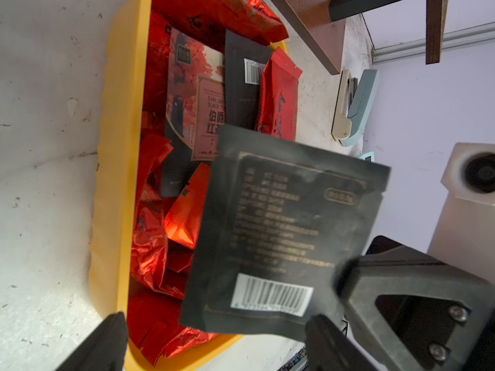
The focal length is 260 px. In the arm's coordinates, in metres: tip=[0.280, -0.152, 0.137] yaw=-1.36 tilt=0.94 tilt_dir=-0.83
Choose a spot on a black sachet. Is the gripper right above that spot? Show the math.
Black sachet: pixel (284, 235)
Going straight down, the gripper lands at: (102, 267)
Error right in the image ≈ 0.033 m
Error up in the image ≈ 0.028 m
Image right, in the arm's axes = (cos(yaw), sin(yaw)) = (cos(-1.36), sin(-1.36)) = (0.209, -0.978)
Image up, in the arm's axes = (-sin(yaw), cos(yaw)) = (0.978, 0.209)
Move = error right × image right + error up × image up = 0.033 × (0.209, -0.978) + 0.028 × (0.978, 0.209) = (0.034, -0.026) m
New position = tip + move = (0.280, -0.152) + (0.034, -0.026) = (0.314, -0.178) m
Distance to move = √(0.034² + (-0.026)²) = 0.043 m
Lined up (within 0.02 m)? 0.043 ≥ 0.02, so no
